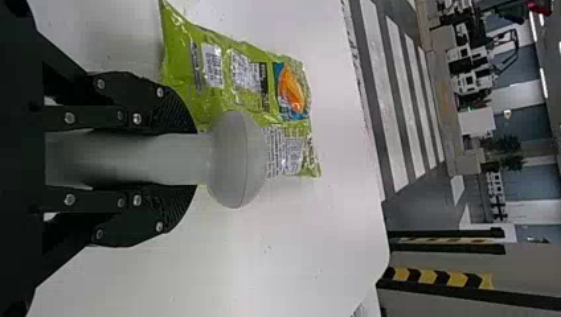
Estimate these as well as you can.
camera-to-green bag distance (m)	0.30
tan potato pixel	Not in this picture
